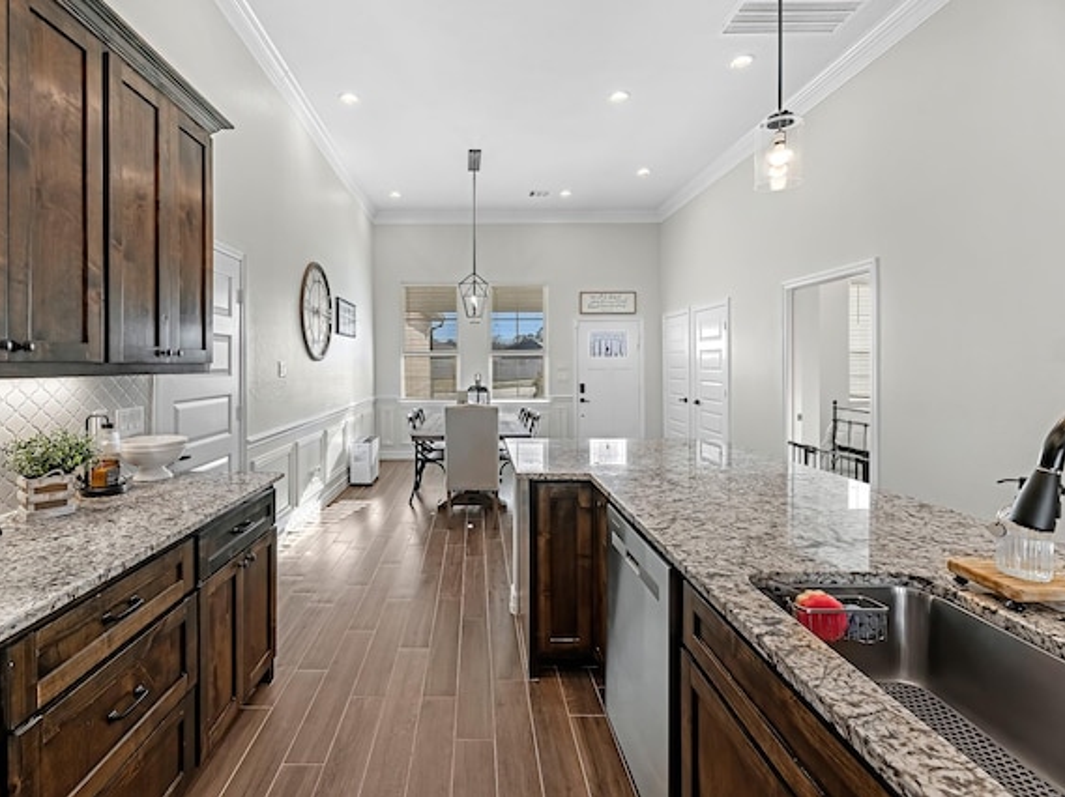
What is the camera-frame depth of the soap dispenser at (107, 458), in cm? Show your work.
Edge pixels: (105, 418), (101, 490)
Actual size across the line of sight ~ 25.0 cm
Size in the image = sqrt((105 - 101)**2 + (490 - 418)**2) = 72 px
Focal length ~ 620 px
Depth = focal length * actual size / size in the image = 620 * 25.0 / 72 = 215.3 cm
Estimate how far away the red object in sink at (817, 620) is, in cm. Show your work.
Edge pixels: (796, 597), (845, 634)
Actual size across the line of sight ~ 12.1 cm
Size in the image = sqrt((845 - 796)**2 + (634 - 597)**2) = 61 px
Depth = focal length * actual size / size in the image = 620 * 12.1 / 61 = 123.0 cm
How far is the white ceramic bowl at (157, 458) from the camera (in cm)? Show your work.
Edge pixels: (118, 451), (184, 451)
Actual size across the line of sight ~ 25.3 cm
Size in the image = 184 - 118 = 66 px
Depth = focal length * actual size / size in the image = 620 * 25.3 / 66 = 237.7 cm
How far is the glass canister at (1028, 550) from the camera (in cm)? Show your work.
Edge pixels: (1009, 508), (1009, 576)
Actual size across the line of sight ~ 13.0 cm
Size in the image = 576 - 508 = 68 px
Depth = focal length * actual size / size in the image = 620 * 13.0 / 68 = 118.5 cm
